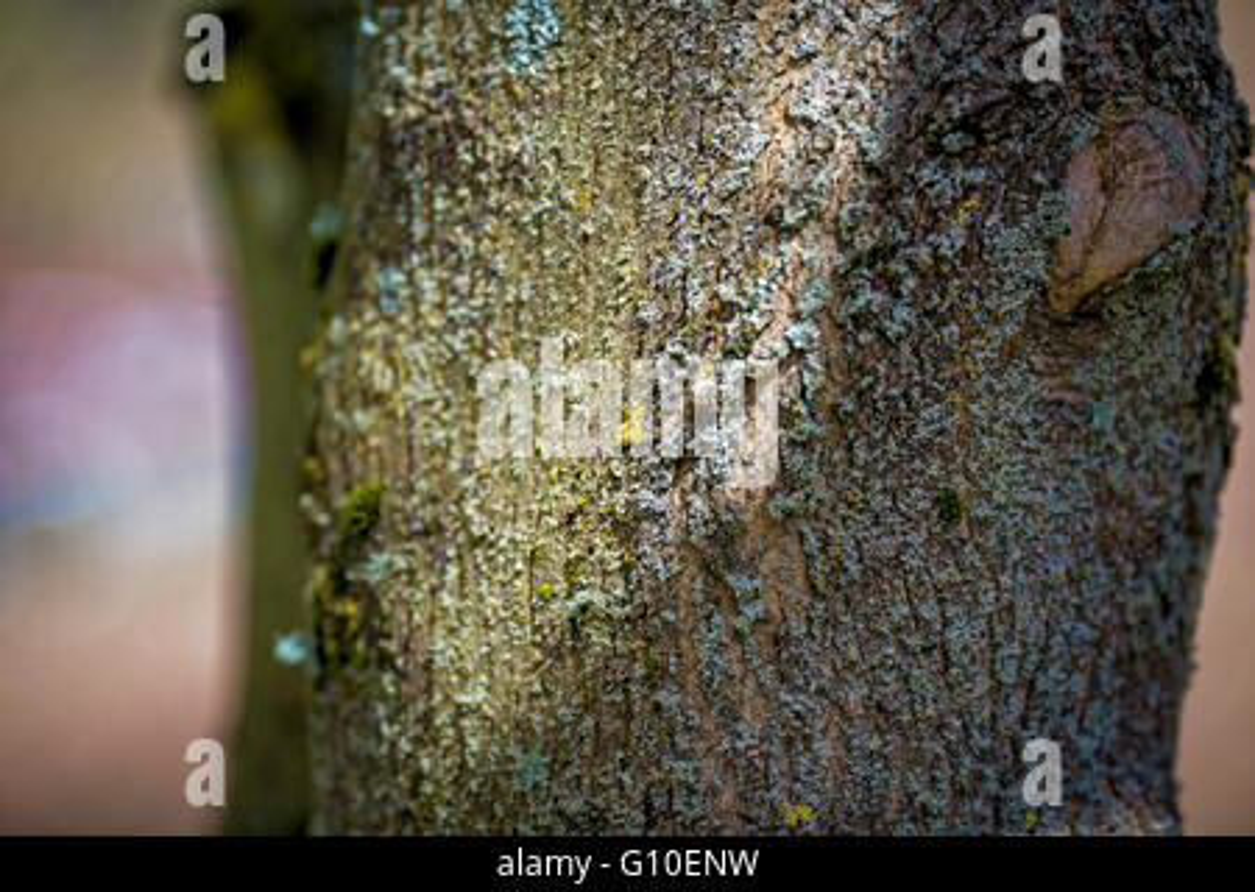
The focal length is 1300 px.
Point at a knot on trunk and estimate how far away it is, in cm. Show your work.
Location: (1125, 204)
Edges: (1055, 310), (1181, 121)
Apparent size = √((1181 - 1055)² + (310 - 121)²) = 227 px
True size ≈ 6.0 cm
Depth = focal length × true size / apparent size = 1300 × 6.0 / 227 = 34.4 cm
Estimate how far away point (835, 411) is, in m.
0.340
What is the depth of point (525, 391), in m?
0.353
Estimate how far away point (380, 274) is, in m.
0.382
